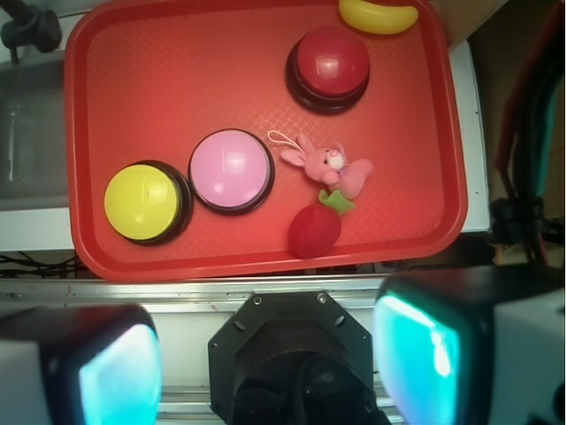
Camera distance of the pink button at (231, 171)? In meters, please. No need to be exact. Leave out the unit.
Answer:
0.27
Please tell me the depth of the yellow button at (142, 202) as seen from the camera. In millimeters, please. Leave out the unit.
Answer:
267
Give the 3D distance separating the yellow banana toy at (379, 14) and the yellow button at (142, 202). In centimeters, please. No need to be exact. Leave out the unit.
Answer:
31
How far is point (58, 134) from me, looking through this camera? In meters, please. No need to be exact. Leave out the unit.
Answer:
0.30
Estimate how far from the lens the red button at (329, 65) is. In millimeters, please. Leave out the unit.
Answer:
268
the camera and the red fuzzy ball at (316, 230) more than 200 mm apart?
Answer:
yep
